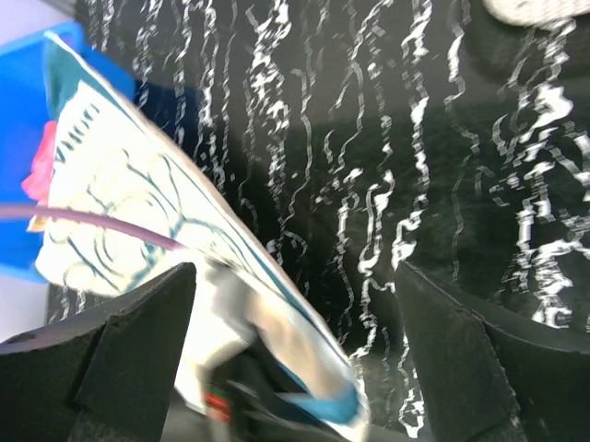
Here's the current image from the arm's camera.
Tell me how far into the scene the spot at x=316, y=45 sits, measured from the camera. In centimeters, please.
Around 47.4 centimeters.
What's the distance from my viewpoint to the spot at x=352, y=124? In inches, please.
Looks like 17.4 inches.
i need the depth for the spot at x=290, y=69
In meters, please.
About 0.490 meters.
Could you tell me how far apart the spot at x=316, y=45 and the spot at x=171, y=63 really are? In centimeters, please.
I get 27.5 centimeters.
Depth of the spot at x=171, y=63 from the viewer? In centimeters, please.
Close to 60.5 centimeters.
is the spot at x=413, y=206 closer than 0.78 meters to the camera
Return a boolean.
True
